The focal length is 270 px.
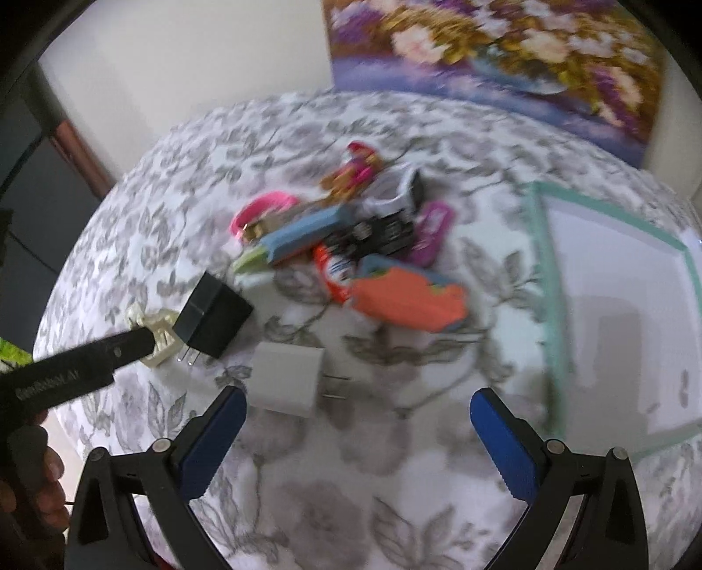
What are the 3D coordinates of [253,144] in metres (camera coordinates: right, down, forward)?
(-0.148, -0.239, 0.317)

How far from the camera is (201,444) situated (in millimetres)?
69

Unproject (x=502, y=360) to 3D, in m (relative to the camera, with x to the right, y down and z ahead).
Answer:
(0.099, 0.035, 0.161)

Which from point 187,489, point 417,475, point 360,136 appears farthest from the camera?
point 360,136

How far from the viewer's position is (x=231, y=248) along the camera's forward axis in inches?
9.11

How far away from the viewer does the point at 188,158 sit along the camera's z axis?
34.4cm

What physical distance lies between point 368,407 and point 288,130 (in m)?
0.37

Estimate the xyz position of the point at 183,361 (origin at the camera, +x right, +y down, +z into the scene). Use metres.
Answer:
(-0.144, 0.044, 0.190)

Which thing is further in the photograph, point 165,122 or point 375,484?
point 165,122

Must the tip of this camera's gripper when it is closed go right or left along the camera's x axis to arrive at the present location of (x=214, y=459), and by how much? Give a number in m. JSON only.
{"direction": "left", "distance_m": 0.051}

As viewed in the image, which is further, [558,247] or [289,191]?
[289,191]

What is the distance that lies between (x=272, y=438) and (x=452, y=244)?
196 mm

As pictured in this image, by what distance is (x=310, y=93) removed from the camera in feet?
1.24

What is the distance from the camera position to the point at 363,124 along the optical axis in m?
0.30

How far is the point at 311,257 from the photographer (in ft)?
0.70

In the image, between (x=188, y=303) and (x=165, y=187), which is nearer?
(x=188, y=303)

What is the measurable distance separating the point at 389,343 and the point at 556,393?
0.379 ft

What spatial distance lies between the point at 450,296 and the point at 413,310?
0.03 meters

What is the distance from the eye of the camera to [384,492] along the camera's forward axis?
5.41 inches

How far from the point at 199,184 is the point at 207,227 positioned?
0.345ft

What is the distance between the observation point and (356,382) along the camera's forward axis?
16.9 centimetres

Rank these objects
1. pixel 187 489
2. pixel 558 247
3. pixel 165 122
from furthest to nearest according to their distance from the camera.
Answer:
pixel 165 122 → pixel 558 247 → pixel 187 489

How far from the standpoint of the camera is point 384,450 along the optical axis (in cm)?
14.9

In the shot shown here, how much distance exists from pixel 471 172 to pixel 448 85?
0.23 metres

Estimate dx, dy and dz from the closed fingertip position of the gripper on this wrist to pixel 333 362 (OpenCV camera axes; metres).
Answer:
(-0.016, -0.001, 0.047)

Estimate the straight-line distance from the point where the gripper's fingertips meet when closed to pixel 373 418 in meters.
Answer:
0.04

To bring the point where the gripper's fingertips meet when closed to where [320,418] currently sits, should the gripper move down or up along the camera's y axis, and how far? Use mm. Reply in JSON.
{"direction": "down", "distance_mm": 34}
